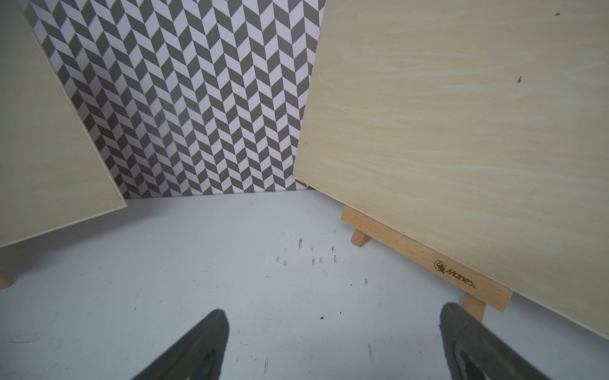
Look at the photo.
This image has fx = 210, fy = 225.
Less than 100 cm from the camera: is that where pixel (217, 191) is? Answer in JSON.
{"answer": true}
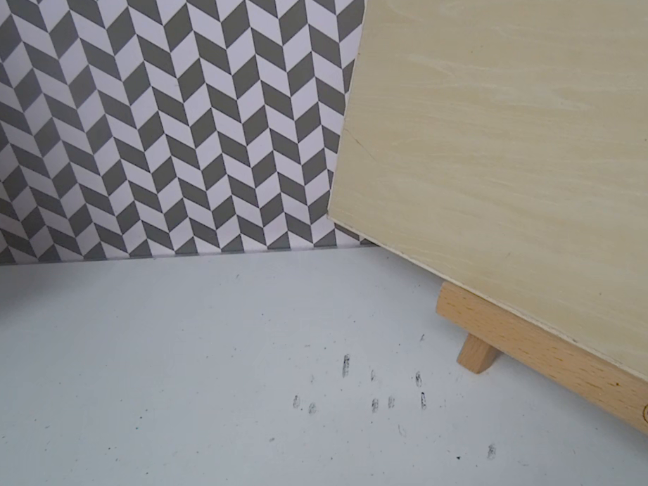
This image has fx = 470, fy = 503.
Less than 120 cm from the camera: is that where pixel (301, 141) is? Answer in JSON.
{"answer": true}
